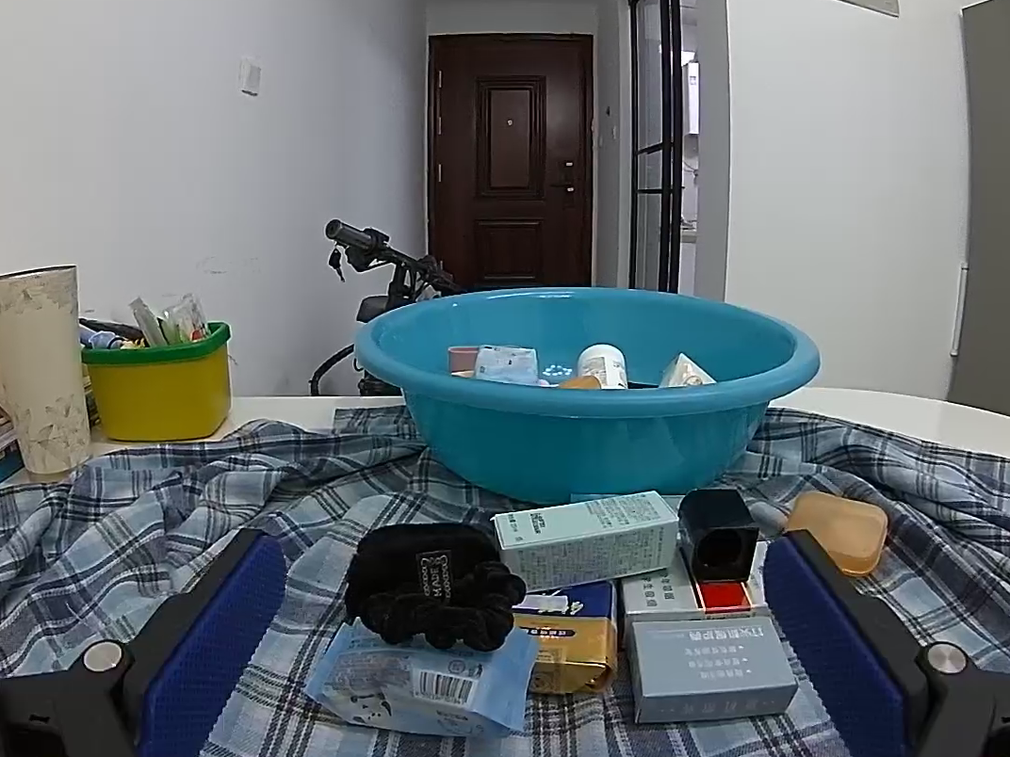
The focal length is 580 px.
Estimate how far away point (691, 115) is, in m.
2.338
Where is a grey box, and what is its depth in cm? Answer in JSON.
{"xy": [710, 663], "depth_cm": 19.8}
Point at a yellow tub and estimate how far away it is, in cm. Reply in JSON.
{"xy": [159, 385], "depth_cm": 42.0}
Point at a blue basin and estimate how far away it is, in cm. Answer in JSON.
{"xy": [588, 427], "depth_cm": 30.4}
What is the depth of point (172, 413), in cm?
43.2
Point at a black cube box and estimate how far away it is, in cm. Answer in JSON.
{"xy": [720, 531], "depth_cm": 23.8}
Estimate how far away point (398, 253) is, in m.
1.069
